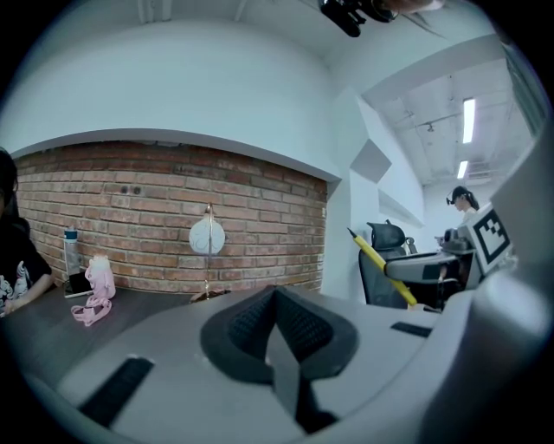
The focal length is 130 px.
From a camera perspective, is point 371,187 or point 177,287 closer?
point 177,287

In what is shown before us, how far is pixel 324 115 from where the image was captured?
2.407 feet

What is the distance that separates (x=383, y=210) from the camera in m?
1.347

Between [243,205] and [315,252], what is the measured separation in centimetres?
53.4

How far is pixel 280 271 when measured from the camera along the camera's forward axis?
696 millimetres

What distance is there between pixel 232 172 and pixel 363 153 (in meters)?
0.765

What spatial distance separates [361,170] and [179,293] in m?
1.230

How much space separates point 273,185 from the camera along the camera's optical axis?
27.35 inches

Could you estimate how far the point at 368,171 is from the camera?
2.515 feet

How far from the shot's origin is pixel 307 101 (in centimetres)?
67.2

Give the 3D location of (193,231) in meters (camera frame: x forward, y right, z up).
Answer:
(0.411, -0.289, -0.036)

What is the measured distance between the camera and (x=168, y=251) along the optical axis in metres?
0.460

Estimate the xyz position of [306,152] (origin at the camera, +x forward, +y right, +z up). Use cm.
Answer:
(63.4, 16.1, 36.7)

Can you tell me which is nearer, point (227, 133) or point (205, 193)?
point (227, 133)

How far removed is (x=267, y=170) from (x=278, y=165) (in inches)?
3.06

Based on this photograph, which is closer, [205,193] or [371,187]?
[205,193]

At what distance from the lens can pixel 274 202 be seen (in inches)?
27.46

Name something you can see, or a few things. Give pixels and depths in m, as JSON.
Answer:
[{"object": "knife", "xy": [381, 265], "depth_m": 0.164}]
